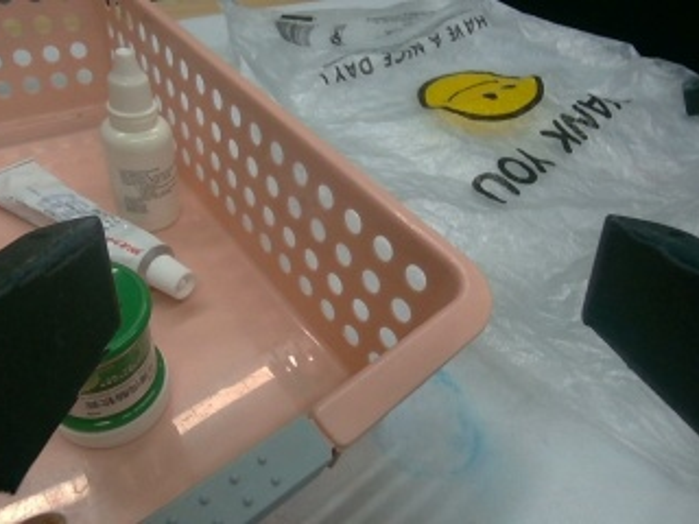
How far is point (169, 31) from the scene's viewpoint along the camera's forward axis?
0.213 meters

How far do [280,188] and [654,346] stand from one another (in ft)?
0.461

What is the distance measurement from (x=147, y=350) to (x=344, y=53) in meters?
0.340

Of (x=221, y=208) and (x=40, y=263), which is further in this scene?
(x=221, y=208)

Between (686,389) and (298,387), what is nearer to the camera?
(686,389)

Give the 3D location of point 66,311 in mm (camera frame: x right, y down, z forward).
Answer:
(-42, 7, 68)

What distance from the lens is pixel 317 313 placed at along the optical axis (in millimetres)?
199

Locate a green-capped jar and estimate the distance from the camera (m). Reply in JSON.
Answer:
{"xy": [119, 378], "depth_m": 0.139}

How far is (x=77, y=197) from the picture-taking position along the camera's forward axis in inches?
8.68

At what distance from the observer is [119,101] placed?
19.0 cm

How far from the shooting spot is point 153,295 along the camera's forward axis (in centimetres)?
20.6

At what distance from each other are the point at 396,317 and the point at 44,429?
114mm

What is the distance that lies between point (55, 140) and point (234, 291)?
6.08 inches

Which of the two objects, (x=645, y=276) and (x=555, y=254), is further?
(x=555, y=254)

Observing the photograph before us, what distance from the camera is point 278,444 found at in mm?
90

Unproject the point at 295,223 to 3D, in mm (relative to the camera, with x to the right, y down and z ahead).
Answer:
(-21, -15, 188)

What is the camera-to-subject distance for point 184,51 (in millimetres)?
208

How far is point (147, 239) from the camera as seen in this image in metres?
0.202
